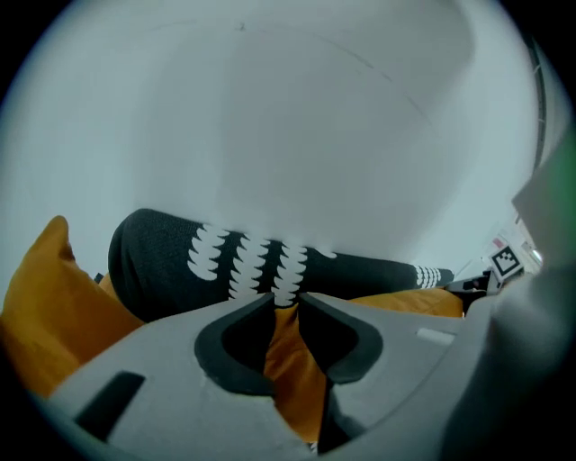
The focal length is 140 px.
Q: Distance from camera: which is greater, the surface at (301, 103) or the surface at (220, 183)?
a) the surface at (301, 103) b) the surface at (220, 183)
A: b) the surface at (220, 183)
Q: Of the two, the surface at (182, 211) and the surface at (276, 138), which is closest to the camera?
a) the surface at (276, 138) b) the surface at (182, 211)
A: a) the surface at (276, 138)
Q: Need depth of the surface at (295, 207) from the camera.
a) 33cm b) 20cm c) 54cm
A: b) 20cm
